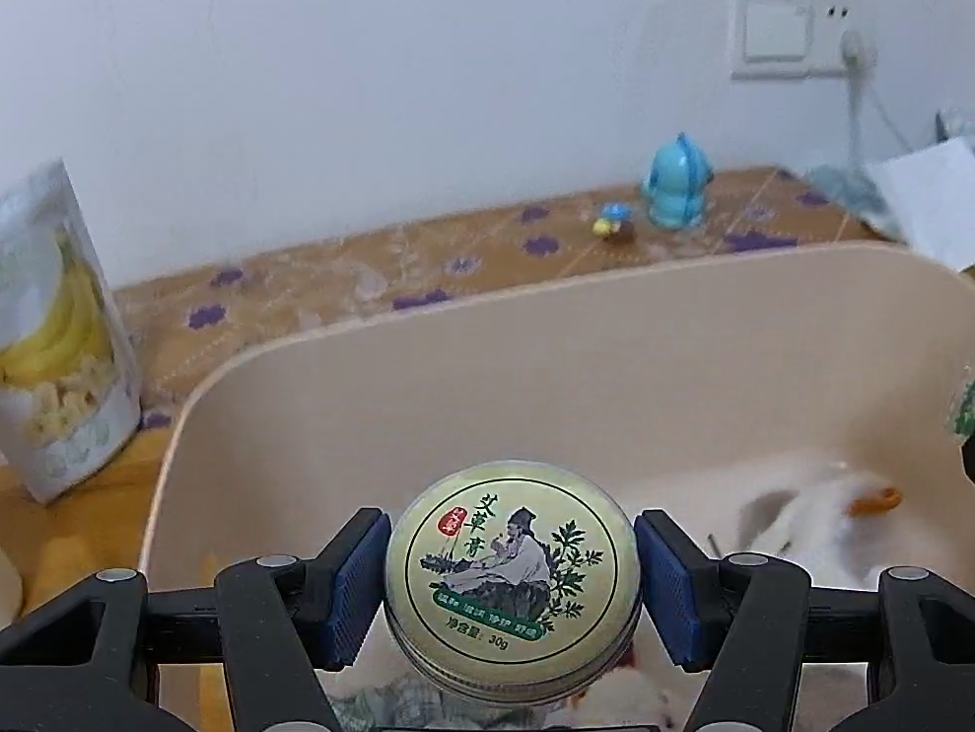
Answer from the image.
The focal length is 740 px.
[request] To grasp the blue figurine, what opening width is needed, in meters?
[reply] 0.046
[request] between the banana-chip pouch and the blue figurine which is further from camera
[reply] blue figurine
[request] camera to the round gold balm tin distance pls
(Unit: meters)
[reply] 0.127
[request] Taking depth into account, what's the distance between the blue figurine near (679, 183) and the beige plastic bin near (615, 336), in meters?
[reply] 0.294
